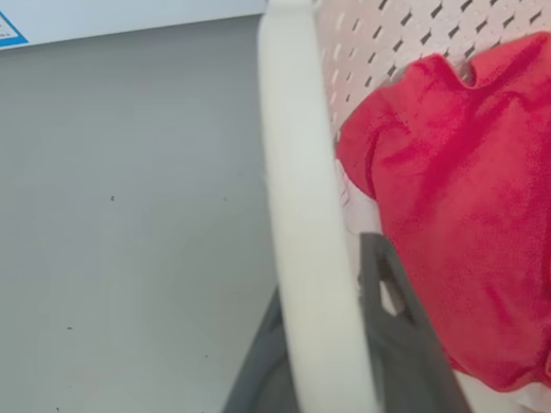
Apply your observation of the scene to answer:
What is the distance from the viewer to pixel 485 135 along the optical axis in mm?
202

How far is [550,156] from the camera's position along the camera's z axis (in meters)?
0.20

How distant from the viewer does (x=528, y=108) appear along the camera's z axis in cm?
19.9

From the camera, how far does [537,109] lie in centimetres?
19.9

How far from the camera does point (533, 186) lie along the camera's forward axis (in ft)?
0.65
